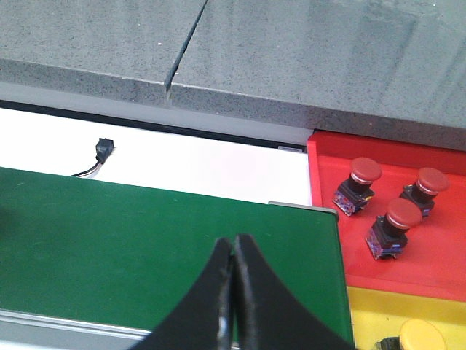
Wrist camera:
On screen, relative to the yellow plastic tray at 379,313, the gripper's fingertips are higher.
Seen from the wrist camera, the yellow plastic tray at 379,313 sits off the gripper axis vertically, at 21.1cm down.
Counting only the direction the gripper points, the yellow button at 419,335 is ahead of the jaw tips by 13.4cm.
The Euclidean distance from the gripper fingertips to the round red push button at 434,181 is 39.7cm.
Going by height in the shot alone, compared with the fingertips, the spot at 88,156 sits higher.
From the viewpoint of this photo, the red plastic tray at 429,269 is 43.2cm away.
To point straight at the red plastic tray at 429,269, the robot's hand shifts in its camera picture down.
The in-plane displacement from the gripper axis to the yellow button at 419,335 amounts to 15.2cm right and 16.4cm down.
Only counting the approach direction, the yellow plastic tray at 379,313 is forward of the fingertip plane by 21.1cm.
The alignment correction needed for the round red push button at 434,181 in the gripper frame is 23.8cm right and 9.8cm down.
